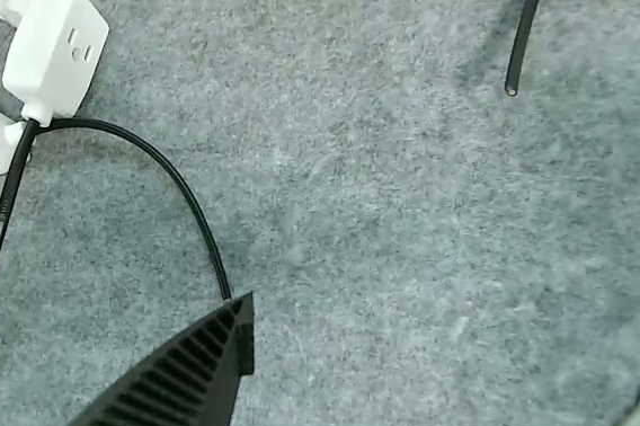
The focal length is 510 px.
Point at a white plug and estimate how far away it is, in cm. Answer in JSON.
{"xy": [52, 59], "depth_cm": 19.6}
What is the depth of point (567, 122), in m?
0.18
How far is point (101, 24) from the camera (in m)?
0.22
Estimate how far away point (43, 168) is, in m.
0.22
